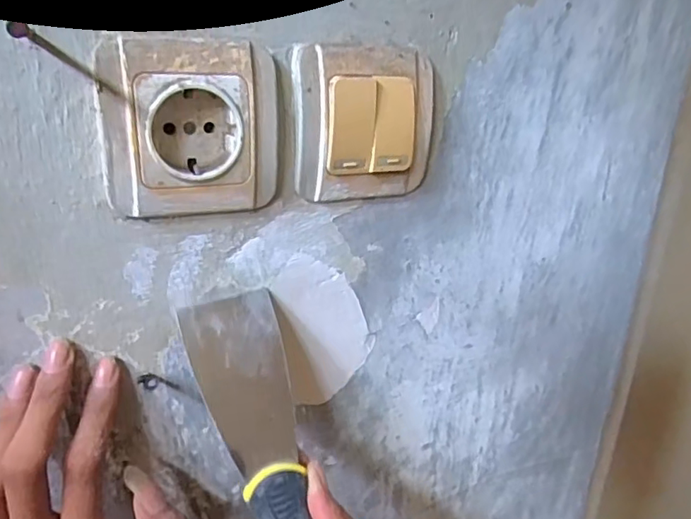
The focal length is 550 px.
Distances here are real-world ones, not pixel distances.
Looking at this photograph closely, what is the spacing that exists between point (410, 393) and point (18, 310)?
24.4 cm

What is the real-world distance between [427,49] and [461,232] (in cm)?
11.6

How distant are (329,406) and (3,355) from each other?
0.185 meters

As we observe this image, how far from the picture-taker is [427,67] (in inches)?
11.76

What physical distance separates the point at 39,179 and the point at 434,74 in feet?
0.676

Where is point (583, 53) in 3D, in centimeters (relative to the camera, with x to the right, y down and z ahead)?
(15.2, -13.1, 35.0)

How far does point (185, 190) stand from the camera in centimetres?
26.1

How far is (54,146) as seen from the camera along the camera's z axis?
239 millimetres

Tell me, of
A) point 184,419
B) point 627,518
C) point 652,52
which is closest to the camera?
point 184,419

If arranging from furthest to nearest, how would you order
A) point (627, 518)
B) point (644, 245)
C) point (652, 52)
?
point (627, 518) → point (644, 245) → point (652, 52)

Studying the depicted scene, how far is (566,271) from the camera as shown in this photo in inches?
16.17

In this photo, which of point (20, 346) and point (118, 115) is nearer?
point (118, 115)

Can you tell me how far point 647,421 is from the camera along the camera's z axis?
3.632ft

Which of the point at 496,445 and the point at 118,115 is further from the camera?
the point at 496,445

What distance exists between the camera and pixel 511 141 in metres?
0.348

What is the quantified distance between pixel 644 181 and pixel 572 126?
0.092 metres

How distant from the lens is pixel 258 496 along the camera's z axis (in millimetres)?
258

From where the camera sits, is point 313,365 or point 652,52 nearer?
point 313,365

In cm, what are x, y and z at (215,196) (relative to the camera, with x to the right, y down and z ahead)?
(-6.4, -3.1, 26.9)

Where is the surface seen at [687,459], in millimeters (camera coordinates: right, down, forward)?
(670, 391, 1077)

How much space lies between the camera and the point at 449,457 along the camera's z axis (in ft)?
1.370

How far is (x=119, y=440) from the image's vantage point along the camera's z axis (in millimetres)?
296

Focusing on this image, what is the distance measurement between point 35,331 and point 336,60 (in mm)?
195
